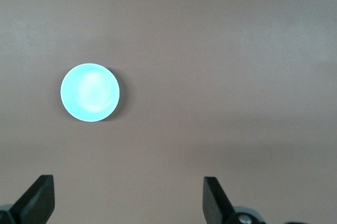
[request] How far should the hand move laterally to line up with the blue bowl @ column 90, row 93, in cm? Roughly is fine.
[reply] 11 cm to the left
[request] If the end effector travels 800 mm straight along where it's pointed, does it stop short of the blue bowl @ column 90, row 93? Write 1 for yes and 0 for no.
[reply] 0
